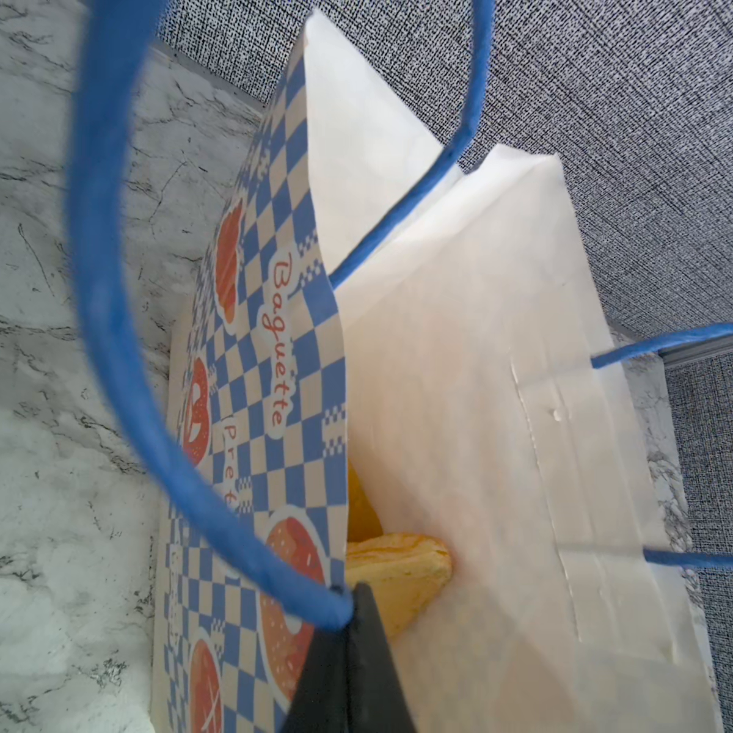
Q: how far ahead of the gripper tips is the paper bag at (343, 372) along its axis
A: 0.012 m
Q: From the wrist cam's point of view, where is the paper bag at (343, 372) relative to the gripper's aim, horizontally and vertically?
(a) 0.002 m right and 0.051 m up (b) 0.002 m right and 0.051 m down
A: a
